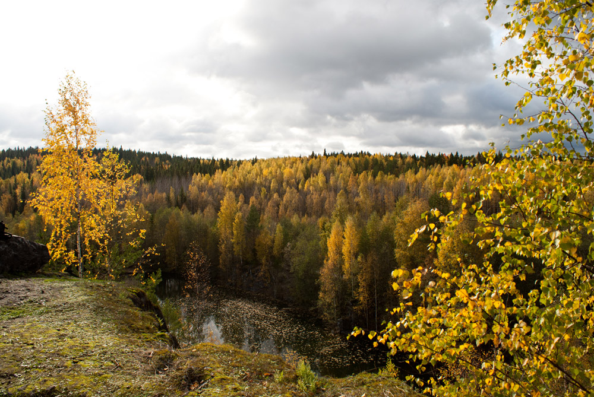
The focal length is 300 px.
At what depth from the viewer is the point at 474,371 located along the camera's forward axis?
13.1ft

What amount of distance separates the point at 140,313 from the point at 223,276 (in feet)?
139

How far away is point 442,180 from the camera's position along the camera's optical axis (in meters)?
70.2

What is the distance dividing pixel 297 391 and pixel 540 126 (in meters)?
5.96

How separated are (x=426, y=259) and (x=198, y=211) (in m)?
51.7

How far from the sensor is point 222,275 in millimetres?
50125

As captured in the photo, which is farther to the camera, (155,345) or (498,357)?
(155,345)

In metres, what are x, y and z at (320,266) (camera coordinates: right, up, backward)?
(3.00, -8.66, -38.53)

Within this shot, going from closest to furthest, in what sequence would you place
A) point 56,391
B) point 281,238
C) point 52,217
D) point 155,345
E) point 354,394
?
point 56,391 < point 354,394 < point 155,345 < point 52,217 < point 281,238

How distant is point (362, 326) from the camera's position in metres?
31.3

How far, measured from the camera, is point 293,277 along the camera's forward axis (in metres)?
42.5

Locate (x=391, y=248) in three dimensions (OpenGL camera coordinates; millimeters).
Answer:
(10367, -5494, -33156)

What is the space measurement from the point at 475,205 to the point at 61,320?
9652mm

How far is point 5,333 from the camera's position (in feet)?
21.2

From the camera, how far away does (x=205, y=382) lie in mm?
5605

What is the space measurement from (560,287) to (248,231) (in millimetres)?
48078

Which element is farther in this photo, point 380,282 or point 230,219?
point 230,219

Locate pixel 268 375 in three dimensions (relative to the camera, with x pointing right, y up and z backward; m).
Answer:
(-0.61, -3.78, -6.41)

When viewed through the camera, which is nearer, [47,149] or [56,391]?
[56,391]

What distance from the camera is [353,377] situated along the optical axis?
7.09 m

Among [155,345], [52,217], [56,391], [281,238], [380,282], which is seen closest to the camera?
[56,391]

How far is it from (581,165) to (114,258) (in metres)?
19.1

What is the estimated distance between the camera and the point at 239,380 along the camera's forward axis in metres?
5.94
